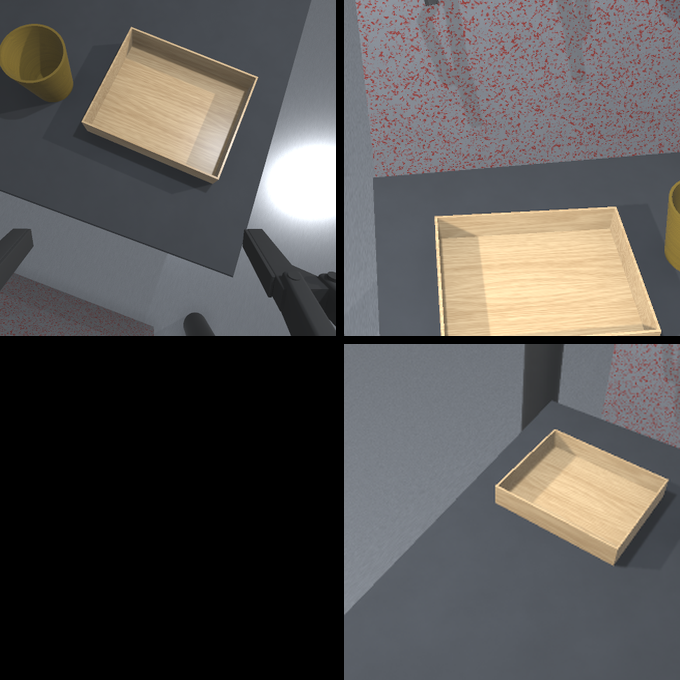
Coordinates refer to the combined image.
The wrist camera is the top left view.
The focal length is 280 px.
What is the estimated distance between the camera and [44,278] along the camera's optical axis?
3.442 feet

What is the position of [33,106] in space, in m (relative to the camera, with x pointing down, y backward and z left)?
(-0.090, -0.401, 0.197)

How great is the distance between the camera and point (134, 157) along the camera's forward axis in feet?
1.29

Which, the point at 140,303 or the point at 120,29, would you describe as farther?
the point at 140,303

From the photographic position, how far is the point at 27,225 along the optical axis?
108.6 centimetres

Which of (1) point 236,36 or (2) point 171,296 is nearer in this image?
(1) point 236,36

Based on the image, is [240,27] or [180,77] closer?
[180,77]

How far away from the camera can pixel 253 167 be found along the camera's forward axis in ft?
1.32

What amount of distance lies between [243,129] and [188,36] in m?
0.17

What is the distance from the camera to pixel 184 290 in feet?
3.52

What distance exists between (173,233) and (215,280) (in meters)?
0.81

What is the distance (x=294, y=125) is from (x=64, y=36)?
3.581 feet

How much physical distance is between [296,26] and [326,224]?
95.1 cm

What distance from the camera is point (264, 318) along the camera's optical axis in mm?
1068

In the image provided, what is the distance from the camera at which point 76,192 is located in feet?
1.24

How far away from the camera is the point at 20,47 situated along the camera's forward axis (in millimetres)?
358

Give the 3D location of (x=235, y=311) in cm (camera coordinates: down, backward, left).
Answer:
(54.8, -106.7, -25.8)
